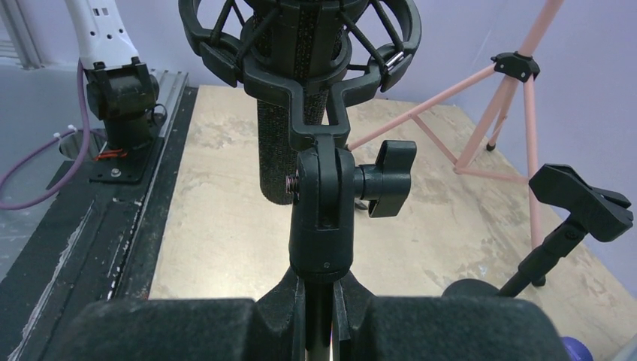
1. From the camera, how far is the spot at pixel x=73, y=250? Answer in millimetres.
Roughly 397 millimetres
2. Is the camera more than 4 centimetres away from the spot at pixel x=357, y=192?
Yes
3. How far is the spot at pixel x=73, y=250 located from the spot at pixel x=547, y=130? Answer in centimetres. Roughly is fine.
Roughly 84 centimetres
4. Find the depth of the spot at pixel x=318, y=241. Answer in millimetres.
Roughly 90 millimetres
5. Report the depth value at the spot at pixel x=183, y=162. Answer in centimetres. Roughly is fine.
Roughly 56 centimetres
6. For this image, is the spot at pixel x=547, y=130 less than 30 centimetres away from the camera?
No
